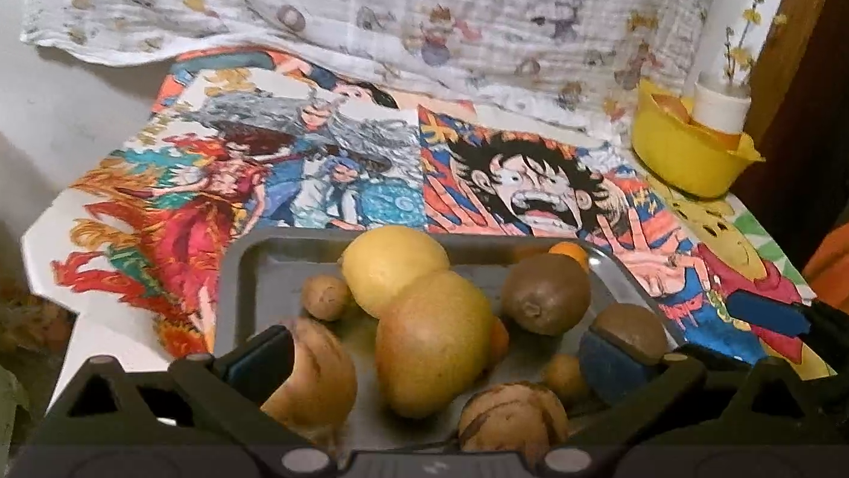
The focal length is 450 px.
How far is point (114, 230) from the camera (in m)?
0.210
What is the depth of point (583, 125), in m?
0.629
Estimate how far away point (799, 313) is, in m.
0.193
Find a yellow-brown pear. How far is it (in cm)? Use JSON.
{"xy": [432, 349], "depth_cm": 19.1}
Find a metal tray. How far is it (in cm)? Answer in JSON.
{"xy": [239, 286], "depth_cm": 23.6}
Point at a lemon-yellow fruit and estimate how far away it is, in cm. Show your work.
Position in the image: (393, 268)
Edge pixels: (350, 290), (429, 235)
Size in pixels = √((429 − 350)² + (290 − 235)²) = 96 px
True size ≈ 5.5 cm
Distance from the camera = focal length × true size ÷ size in pixels = 450 × 5.5 ÷ 96 = 25.8 cm
